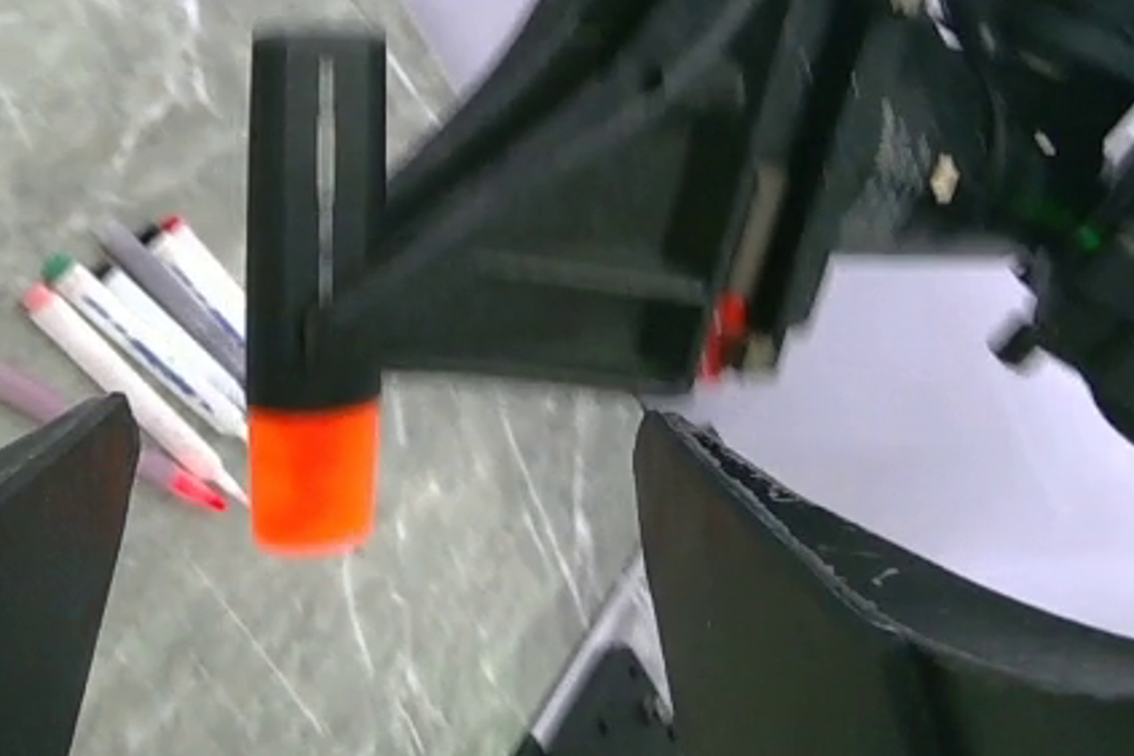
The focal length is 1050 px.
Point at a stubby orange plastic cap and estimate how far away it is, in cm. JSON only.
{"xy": [312, 459], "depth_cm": 20.0}
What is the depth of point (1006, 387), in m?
0.578
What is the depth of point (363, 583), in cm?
43.8
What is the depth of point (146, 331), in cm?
39.2
